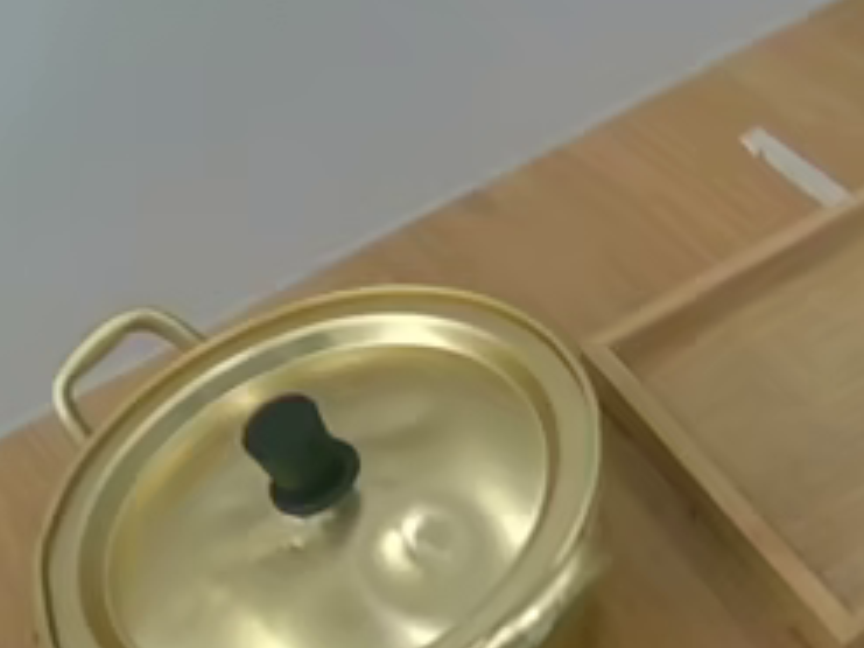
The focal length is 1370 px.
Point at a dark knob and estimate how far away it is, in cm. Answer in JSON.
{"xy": [316, 467], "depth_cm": 37.9}
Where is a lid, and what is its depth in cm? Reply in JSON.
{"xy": [285, 548], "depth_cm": 37.5}
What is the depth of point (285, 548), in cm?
37.5
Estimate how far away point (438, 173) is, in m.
0.590
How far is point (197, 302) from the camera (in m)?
0.569
